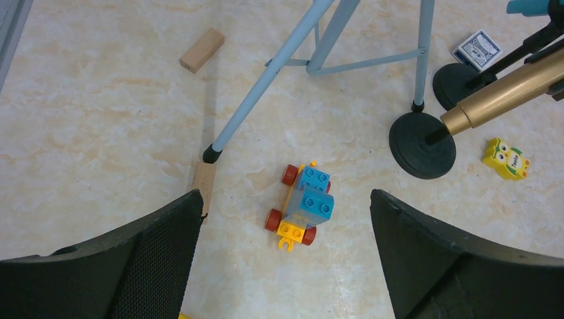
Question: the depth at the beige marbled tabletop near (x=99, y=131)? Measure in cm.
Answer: Looks like 36.1 cm.

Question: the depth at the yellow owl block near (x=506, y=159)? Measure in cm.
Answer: Looks like 47.1 cm.

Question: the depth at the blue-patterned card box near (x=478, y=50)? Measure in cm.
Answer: Looks like 54.5 cm.

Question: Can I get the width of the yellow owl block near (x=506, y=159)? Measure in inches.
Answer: About 3.0 in across.

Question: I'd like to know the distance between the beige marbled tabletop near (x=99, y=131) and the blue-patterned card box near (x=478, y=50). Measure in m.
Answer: roughly 0.654 m

